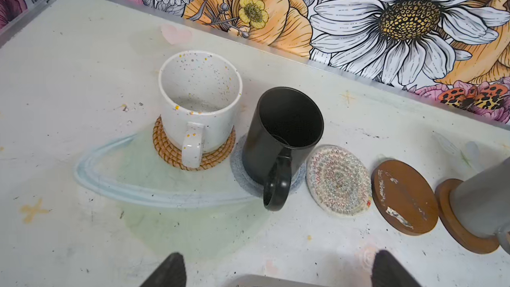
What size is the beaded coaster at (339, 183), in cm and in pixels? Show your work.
True size ≈ 10.2 cm
Edges: (338, 147), (338, 215)
Size in pixels = 215 − 147 = 68 px
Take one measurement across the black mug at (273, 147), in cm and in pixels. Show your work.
True size ≈ 12.1 cm
Edges: (255, 181), (303, 93)
Size in pixels = √((303 − 255)² + (181 − 93)²) = 100 px
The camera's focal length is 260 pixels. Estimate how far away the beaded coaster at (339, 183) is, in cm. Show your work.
Distance from the camera = focal length × true size ÷ size in pixels = 260 × 10.2 ÷ 68 = 39.0 cm
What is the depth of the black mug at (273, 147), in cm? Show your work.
Distance from the camera = focal length × true size ÷ size in pixels = 260 × 12.1 ÷ 100 = 31.5 cm
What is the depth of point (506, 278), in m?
0.38
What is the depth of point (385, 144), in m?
0.46
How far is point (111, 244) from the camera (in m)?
0.26
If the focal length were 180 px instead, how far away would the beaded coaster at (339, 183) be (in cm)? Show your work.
Distance from the camera = focal length × true size ÷ size in pixels = 180 × 10.2 ÷ 68 = 27.0 cm
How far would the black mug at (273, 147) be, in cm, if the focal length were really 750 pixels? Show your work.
Distance from the camera = focal length × true size ÷ size in pixels = 750 × 12.1 ÷ 100 = 90.8 cm
